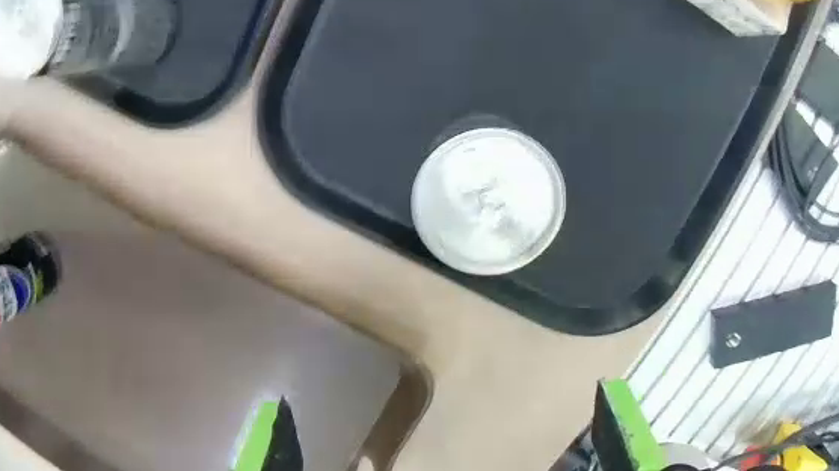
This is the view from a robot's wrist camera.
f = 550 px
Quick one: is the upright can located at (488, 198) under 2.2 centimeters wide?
no
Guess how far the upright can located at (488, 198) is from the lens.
18.3 centimeters
